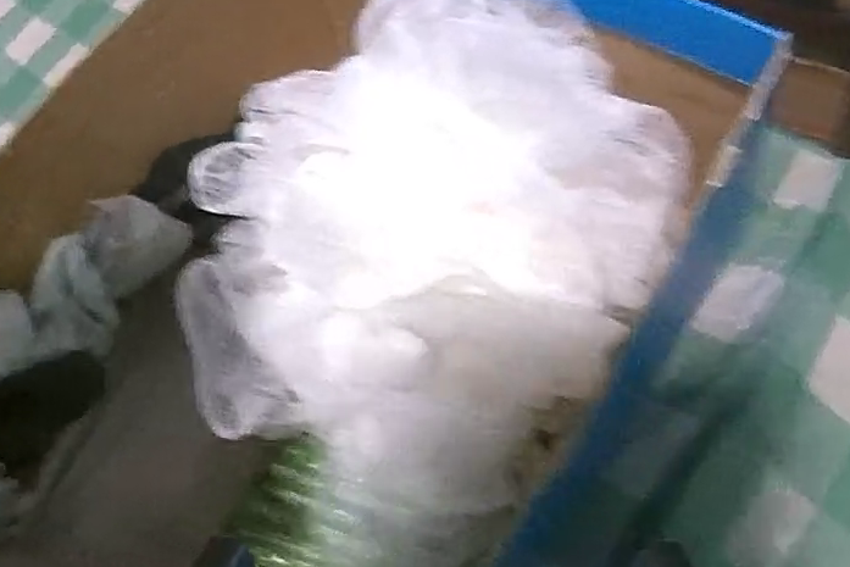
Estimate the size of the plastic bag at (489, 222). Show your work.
Actual size ≈ 15.4 cm
Edge pixels: (223, 434), (640, 103)
Apparent size = √((640 - 223)² + (434 - 103)²) = 532 px
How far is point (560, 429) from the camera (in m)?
0.19
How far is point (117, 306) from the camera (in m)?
0.27
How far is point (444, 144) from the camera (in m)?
0.18
